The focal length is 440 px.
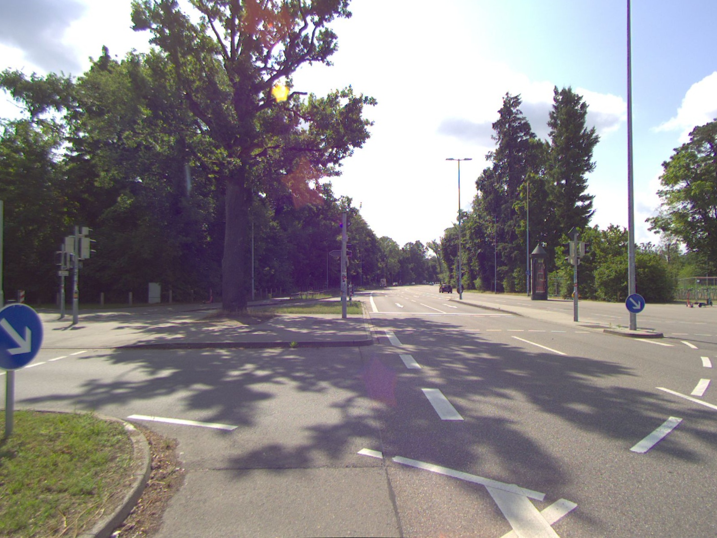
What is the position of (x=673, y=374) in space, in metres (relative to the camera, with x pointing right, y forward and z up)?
(5.17, 7.23, -1.66)

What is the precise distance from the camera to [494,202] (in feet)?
239

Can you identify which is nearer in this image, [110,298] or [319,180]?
[110,298]

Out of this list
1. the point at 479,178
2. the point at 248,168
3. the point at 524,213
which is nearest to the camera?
the point at 248,168

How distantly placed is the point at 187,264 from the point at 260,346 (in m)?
24.8

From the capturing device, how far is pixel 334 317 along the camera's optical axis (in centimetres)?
1701

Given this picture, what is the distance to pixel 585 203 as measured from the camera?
51.3m

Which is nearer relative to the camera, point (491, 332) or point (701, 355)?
point (701, 355)

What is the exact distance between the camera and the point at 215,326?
13.5m

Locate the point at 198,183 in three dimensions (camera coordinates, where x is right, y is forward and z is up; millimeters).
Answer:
(-11676, 32145, 5962)

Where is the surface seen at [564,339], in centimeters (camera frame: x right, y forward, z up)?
(519, 1109, -170)

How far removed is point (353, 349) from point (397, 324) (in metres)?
5.04

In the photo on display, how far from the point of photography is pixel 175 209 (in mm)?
32468

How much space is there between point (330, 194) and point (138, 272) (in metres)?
40.7

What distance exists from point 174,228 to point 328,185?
40943 millimetres

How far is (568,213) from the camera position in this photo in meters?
53.6

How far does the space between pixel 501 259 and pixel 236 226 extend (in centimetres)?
6083

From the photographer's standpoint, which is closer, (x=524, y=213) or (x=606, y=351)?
(x=606, y=351)

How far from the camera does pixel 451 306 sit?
2448cm

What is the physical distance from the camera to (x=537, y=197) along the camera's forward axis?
191 feet

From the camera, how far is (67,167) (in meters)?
30.6

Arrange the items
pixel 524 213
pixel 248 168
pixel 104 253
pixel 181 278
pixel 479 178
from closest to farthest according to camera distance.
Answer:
pixel 248 168 → pixel 104 253 → pixel 181 278 → pixel 524 213 → pixel 479 178

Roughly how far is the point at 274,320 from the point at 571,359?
9946 millimetres
